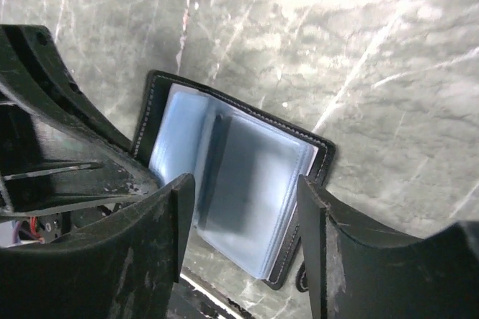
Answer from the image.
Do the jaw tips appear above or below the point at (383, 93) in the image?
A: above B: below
B
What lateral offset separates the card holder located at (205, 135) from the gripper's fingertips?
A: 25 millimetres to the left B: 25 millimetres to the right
A
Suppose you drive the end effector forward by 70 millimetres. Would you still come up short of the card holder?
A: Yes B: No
B
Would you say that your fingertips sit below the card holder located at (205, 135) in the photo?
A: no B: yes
B
